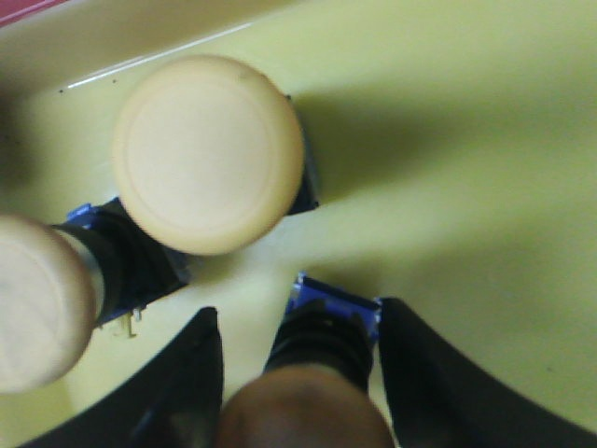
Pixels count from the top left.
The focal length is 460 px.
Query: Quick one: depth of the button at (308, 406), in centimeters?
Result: about 7.9 centimeters
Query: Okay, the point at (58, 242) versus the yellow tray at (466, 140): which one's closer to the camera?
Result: the point at (58, 242)
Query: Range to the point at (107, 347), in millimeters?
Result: about 179 millimeters
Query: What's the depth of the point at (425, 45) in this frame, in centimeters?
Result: about 15.7 centimeters
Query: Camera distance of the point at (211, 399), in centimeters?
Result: about 10.1 centimeters
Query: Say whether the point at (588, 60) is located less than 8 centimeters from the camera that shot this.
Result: no
